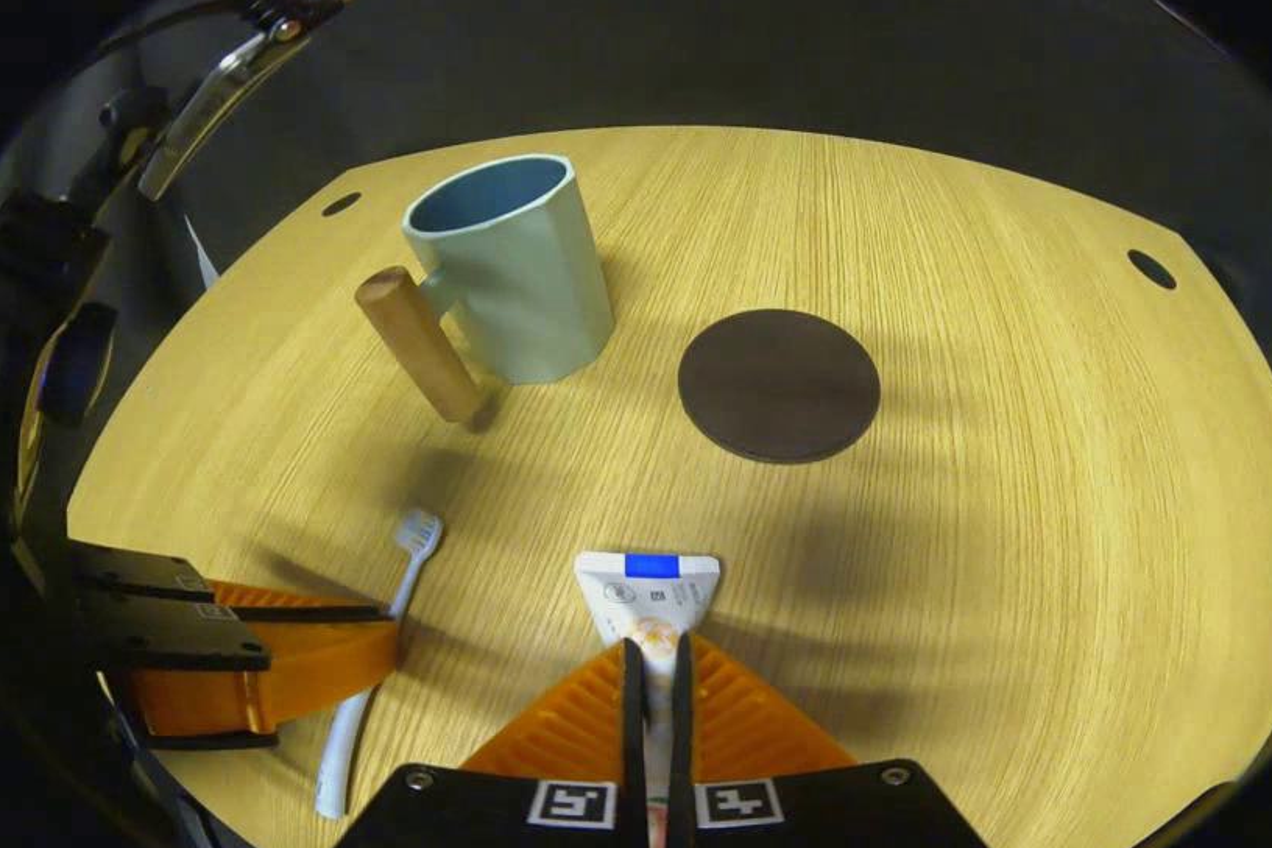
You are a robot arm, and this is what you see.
the dark round coaster near (780, 382) real width: 0.09 metres
camera-nearest of the white toothpaste tube near (649, 590) and the dark round coaster near (780, 382): the white toothpaste tube
the cup near (516, 242) depth from viewpoint: 0.16 metres
the white toothpaste tube near (649, 590) / the dark round coaster near (780, 382) distance: 0.11 metres
